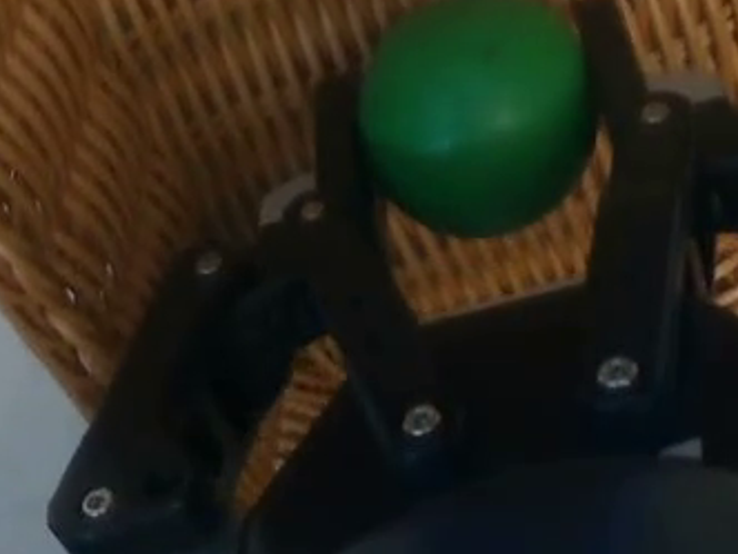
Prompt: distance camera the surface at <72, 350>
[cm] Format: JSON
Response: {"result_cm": 26.2}

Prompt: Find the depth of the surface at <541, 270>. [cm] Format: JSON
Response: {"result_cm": 32.9}

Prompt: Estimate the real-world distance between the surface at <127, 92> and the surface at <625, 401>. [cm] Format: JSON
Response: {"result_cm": 17.6}

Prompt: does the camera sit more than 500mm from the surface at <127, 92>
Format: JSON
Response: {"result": false}

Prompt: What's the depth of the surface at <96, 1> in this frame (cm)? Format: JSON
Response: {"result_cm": 27.3}

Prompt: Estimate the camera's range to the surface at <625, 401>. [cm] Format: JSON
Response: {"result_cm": 13.4}

